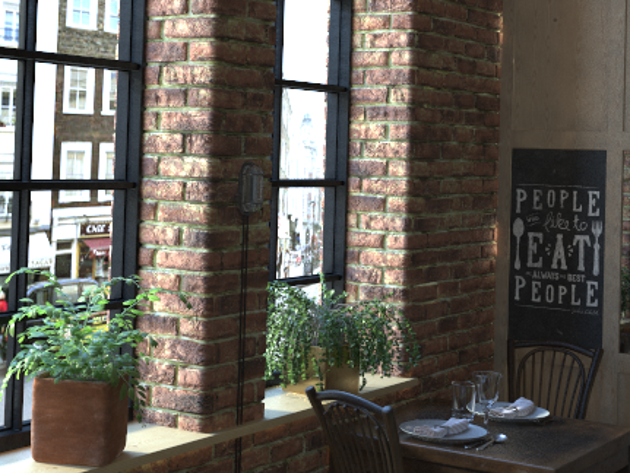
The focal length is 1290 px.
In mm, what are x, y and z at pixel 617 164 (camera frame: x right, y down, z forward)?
(1147, -283, 5044)

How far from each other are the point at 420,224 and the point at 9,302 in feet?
5.97

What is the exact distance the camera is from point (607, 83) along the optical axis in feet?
16.6

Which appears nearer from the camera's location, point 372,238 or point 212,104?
point 212,104

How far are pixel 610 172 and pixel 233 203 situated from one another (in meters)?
1.94

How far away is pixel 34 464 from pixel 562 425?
196 cm

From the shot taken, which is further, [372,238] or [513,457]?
[372,238]

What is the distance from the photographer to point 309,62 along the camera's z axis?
4.54m

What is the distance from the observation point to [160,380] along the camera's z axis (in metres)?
3.68

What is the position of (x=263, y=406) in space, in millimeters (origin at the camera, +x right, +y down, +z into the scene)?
(-153, 498, 3871)

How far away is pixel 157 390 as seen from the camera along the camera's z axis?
3.68 metres

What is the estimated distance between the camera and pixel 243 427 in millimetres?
3726

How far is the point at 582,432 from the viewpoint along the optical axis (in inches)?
171

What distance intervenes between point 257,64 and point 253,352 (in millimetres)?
838

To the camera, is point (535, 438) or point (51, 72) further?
point (535, 438)

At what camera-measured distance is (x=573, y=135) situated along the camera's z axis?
5.12m

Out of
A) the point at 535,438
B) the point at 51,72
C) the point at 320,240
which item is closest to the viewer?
the point at 51,72

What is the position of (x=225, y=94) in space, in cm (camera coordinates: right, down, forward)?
(-25, -40, 359)

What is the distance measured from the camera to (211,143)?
356 cm

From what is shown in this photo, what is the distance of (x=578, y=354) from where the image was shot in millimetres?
5157

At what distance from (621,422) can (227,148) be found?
7.35ft

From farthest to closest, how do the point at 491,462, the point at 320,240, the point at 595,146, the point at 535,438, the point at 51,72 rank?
the point at 595,146
the point at 320,240
the point at 535,438
the point at 491,462
the point at 51,72

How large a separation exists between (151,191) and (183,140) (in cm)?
18
